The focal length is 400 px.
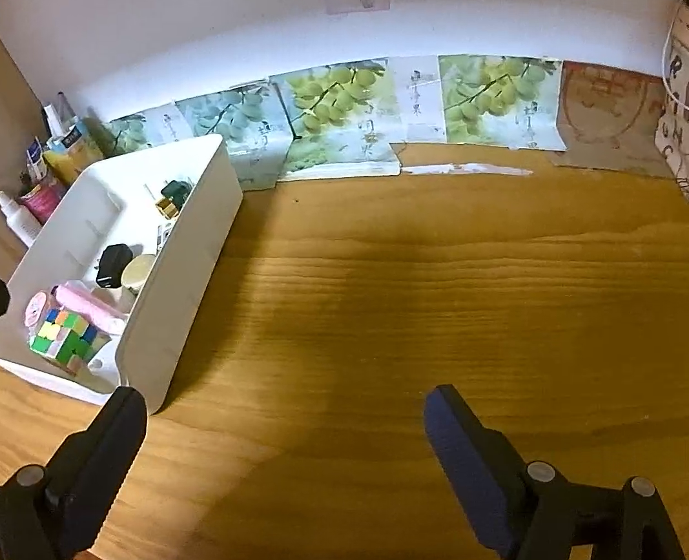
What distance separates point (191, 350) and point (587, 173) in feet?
1.57

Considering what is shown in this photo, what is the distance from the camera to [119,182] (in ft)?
1.59

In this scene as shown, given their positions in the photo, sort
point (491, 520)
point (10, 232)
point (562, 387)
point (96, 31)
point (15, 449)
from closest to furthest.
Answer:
point (491, 520), point (562, 387), point (15, 449), point (96, 31), point (10, 232)

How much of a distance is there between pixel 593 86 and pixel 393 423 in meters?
0.46

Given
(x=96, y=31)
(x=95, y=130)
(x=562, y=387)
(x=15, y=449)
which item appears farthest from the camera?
(x=95, y=130)

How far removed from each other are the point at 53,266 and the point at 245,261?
0.26 m

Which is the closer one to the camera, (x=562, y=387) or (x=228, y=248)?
(x=562, y=387)

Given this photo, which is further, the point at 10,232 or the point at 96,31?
the point at 10,232

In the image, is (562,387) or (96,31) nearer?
(562,387)

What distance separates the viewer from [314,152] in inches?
19.90

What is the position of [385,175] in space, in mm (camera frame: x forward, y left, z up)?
(452, -49, 121)

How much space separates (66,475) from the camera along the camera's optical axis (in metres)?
0.06

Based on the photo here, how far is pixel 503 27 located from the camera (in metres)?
0.36

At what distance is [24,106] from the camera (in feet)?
1.50

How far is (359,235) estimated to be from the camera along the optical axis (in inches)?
15.96

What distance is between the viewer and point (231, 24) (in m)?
0.40

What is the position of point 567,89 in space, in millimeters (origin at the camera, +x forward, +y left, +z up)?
(404, -289, 235)

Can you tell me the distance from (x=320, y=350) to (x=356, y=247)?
0.375 feet

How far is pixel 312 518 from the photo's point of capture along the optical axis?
0.823 ft

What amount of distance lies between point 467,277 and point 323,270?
13.6 cm

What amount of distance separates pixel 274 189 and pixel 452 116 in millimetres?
251

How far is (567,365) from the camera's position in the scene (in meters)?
0.28

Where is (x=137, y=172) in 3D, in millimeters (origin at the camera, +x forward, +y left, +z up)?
(471, 274, 147)
